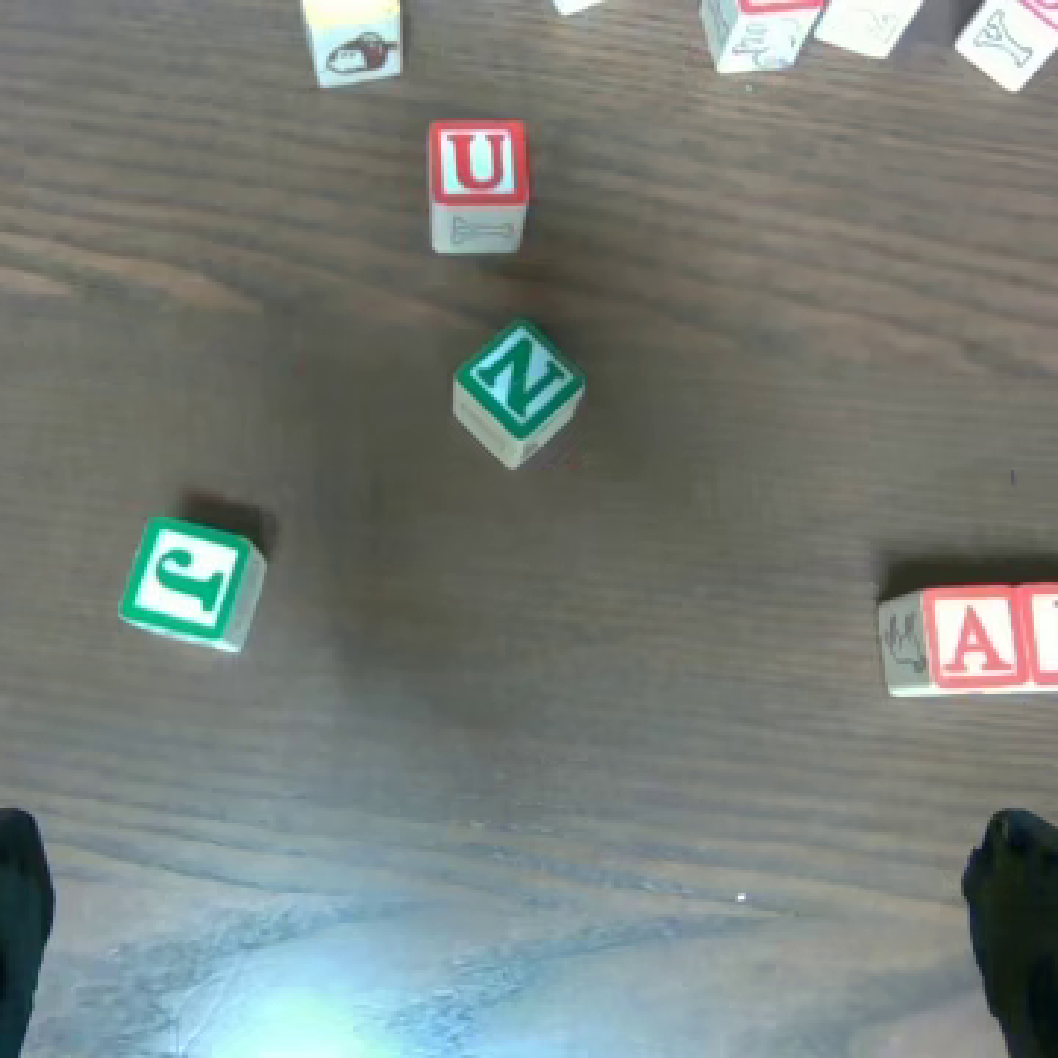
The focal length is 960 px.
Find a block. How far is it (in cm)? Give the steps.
Location: (189, 601)
Edges: (132, 565), (253, 601)
Span in the image = √((253 − 132)² + (601 − 565)²) = 126 px
Physical span ≈ 3.4 cm
Distance from the camera = focal length × physical span ÷ span in the image = 960 × 3.4 ÷ 126 = 25.9 cm
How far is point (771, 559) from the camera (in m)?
0.310
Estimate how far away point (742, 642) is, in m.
0.303
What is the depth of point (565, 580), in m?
0.304
